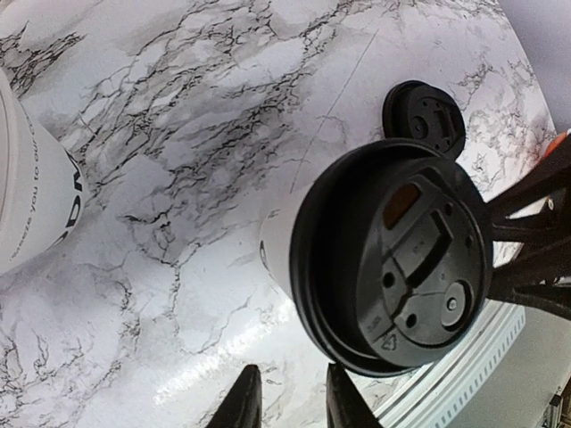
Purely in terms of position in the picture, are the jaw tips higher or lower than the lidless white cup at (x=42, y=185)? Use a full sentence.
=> In the picture, the jaw tips appear lower than the lidless white cup at (x=42, y=185).
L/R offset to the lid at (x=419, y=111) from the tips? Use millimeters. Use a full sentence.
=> The sideways correction needed to align the end effector with the lid at (x=419, y=111) is 103 mm right.
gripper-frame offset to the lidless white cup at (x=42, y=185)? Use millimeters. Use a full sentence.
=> My fingers reach the lidless white cup at (x=42, y=185) once I move 92 mm left, 64 mm up and 19 mm forward.
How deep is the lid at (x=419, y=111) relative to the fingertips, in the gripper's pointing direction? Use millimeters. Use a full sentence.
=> Along the gripper's pointing direction, the lid at (x=419, y=111) lies ahead of the fingertips by 174 mm.
